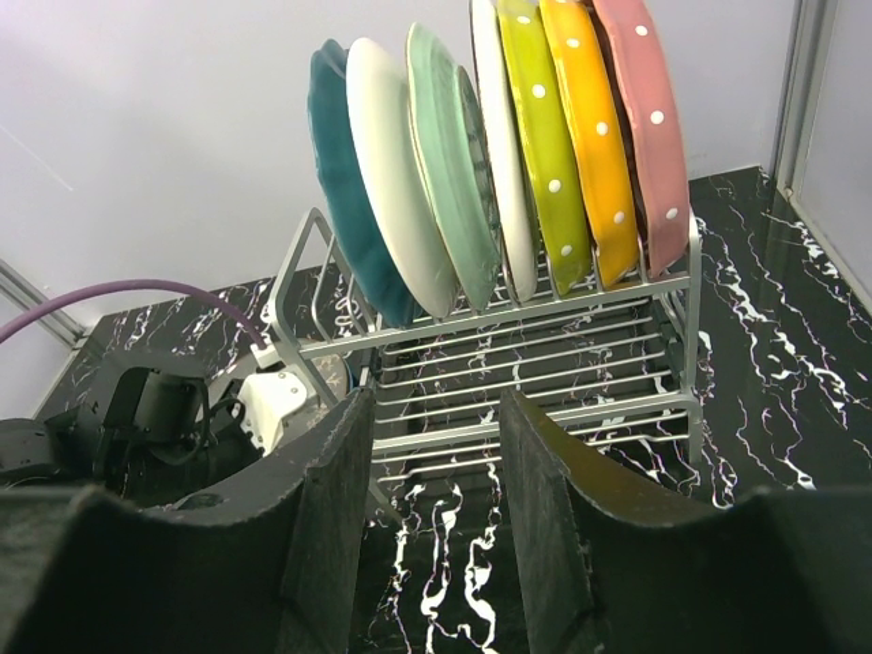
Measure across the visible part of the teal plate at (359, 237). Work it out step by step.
Physical size ≈ 18.7 cm
Opposite edges: (314, 53), (393, 326)
Size in pixels = √((393 − 314)² + (326 − 53)²) = 284 px
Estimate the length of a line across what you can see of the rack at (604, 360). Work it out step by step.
Physical size ≈ 31.7 cm
Opposite edges: (279, 354), (696, 354)
Size in pixels = 696 − 279 = 417 px
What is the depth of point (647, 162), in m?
0.273
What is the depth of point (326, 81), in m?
0.334
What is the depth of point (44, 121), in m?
0.698
